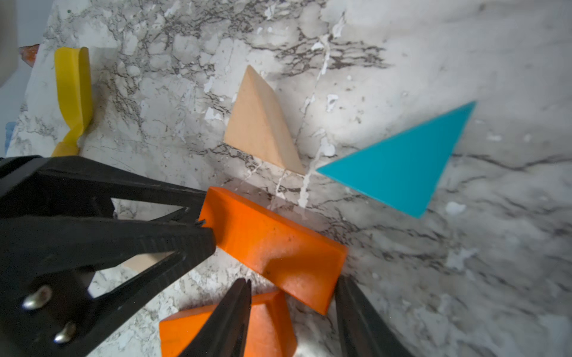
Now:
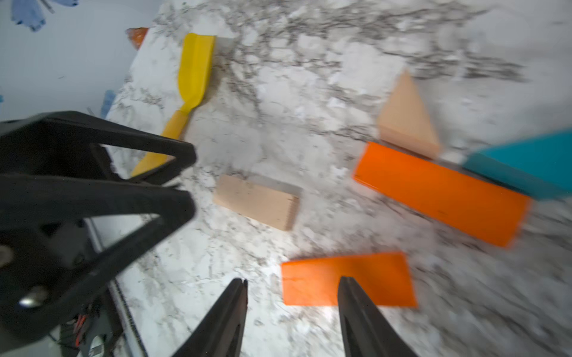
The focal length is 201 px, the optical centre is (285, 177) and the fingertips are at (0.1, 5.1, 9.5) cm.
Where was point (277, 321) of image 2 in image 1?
out of view
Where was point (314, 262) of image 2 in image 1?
[187, 318]
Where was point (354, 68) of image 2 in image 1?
[227, 70]
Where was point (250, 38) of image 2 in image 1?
[131, 45]
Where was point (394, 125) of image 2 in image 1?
[240, 143]
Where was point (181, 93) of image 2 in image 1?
[65, 120]
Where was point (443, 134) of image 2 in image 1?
[312, 141]
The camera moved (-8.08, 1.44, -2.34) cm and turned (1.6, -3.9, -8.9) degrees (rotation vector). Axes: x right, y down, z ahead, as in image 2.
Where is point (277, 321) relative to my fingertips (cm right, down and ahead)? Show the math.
Match in image 1: out of view, so can't triangulate
Depth ≈ 16.0 cm
Right of the camera ≈ -0.6 cm
Down from the camera ≈ 10.7 cm
Offset = (right, down, depth) - fingertips = (-0.6, 10.7, 16.0) - (0.1, 5.1, 9.5) = (-0.7, 5.6, 6.5) cm
Is that point where the fingertips would close? no
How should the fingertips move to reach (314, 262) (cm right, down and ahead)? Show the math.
Match in image 1: (187, 318)
Lens distortion: small
Without the rotation = (187, 318) rotated by (-1.6, 3.9, 8.9) degrees = (181, 306)
Parallax in x = 181 - 314 = -133 px
Pixels from centre = 181 - 285 = -104 px
Depth = (focal length · move right - pixels from centre · move ahead) / parallax = (201 · (-8.08) - (-104) · (-2.34)) / (-133) = (-1624.08 - 243.36) / (-133) = -1867.44 / (-133) = 14.0 cm
Right of the camera ≈ 2.0 cm
Down from the camera ≈ 5.5 cm
Offset = (right, down, depth) - fingertips = (2.0, 5.5, 14.0) - (0.1, 5.1, 9.5) = (1.9, 0.4, 4.5) cm
Is that point where the fingertips would close? no
